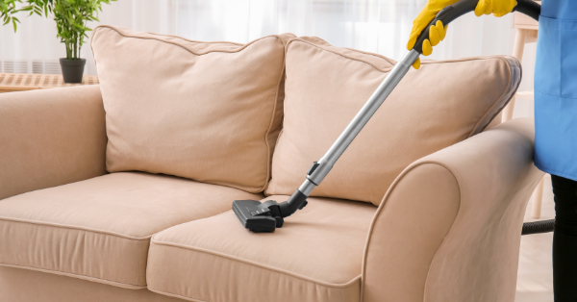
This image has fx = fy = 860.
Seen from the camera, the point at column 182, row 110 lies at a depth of 264cm.
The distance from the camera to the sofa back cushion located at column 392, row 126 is 233cm.
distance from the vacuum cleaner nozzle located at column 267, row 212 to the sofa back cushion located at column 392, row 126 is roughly 43cm
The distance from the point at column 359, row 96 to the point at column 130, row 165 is 80cm.
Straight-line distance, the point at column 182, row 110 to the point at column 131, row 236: 57cm.
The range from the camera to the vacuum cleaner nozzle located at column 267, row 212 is 220cm.
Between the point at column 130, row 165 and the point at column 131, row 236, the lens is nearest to the point at column 131, row 236.
